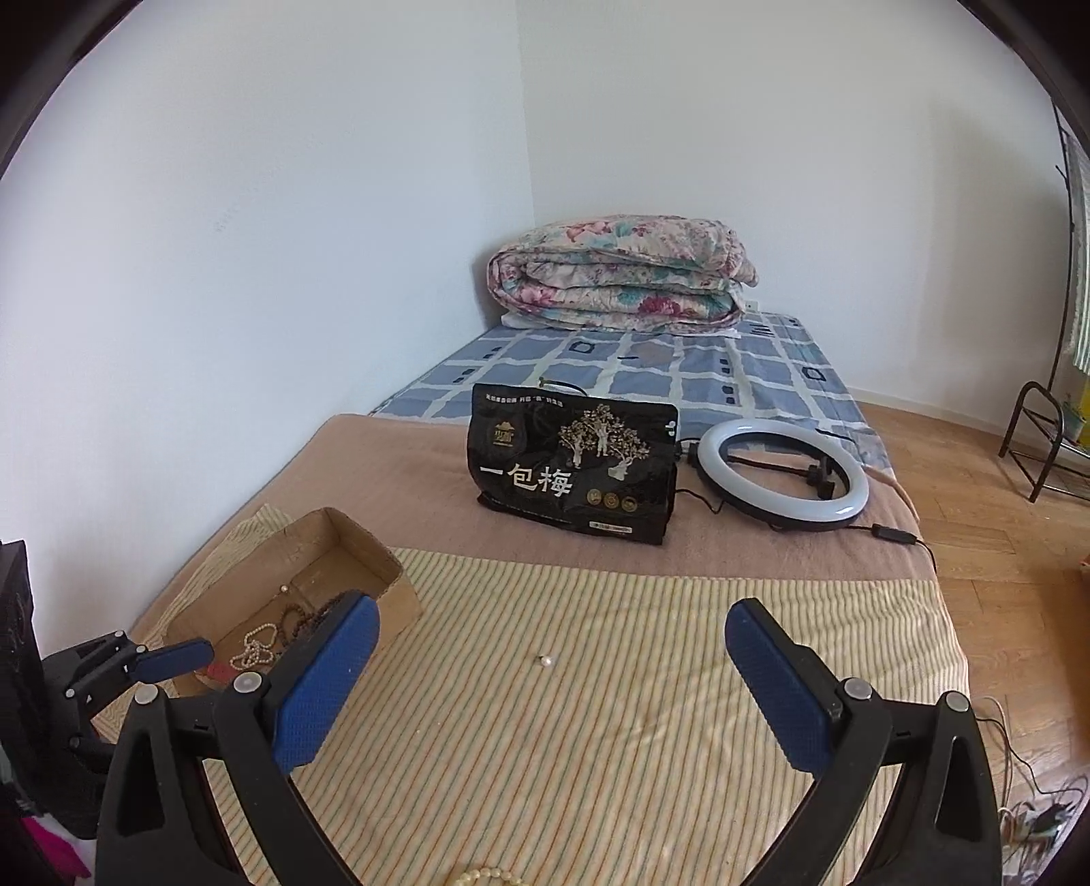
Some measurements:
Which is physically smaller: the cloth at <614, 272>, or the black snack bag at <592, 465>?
the black snack bag
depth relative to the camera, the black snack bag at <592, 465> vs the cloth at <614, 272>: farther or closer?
closer
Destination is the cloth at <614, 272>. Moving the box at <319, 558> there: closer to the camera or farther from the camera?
farther
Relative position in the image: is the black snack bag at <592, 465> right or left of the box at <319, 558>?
right
